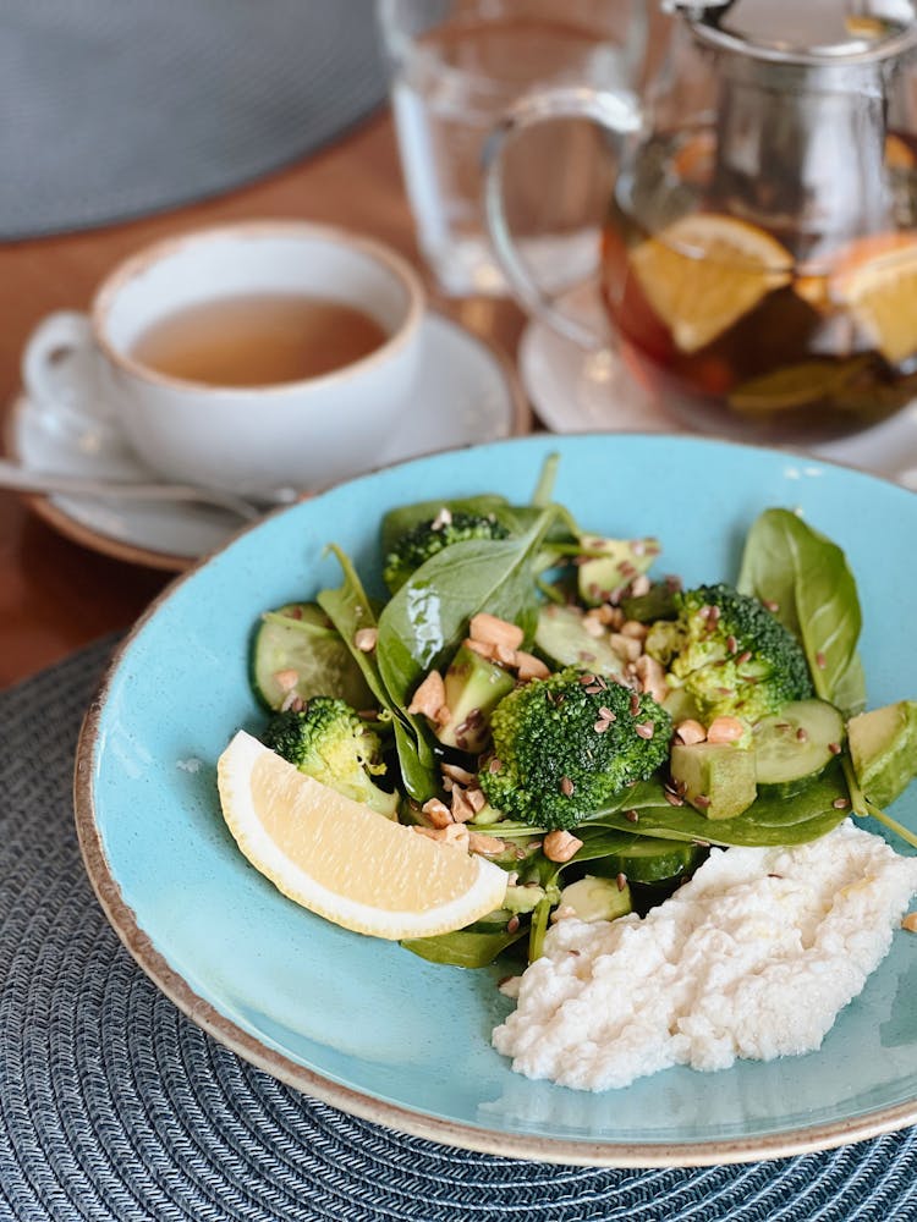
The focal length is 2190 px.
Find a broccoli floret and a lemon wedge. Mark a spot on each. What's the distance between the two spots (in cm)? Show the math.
Broccoli floret: at (570, 748), depth: about 50.1 cm
Lemon wedge: at (349, 853), depth: about 49.4 cm
Difference in the image plane: about 5.6 cm
Depth difference = 50.1 - 49.4 = 0.7 cm
Total distance = sqrt(difference in the image plane^2 + depth difference^2) = sqrt(5.6^2 + 0.7^2) = 5.6 cm
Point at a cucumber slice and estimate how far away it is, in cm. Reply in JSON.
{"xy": [305, 658], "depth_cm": 54.3}
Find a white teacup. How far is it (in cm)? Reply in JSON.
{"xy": [229, 412], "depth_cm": 63.6}
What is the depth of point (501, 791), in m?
0.51
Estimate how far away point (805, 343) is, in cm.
62.4
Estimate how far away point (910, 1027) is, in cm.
46.5
